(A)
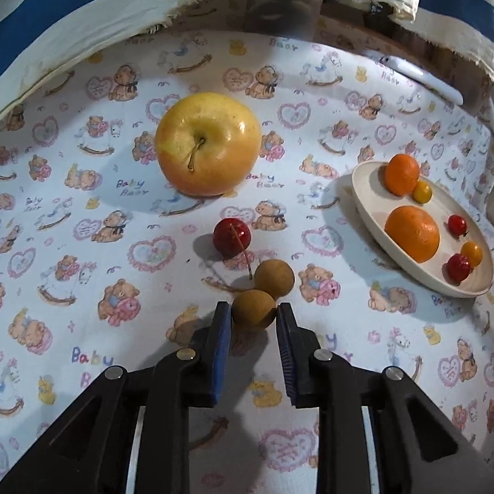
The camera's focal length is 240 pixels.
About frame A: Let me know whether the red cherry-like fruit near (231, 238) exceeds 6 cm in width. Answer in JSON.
{"result": false}
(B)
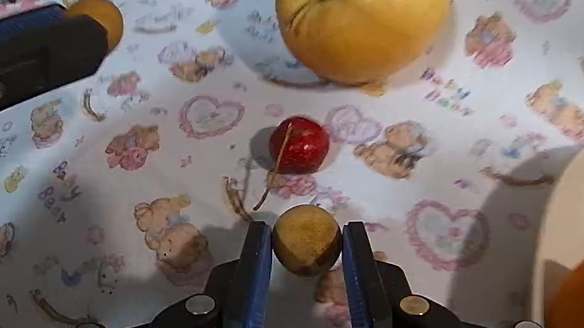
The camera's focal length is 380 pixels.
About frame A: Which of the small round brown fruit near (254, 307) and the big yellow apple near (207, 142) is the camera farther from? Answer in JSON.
{"result": "big yellow apple"}
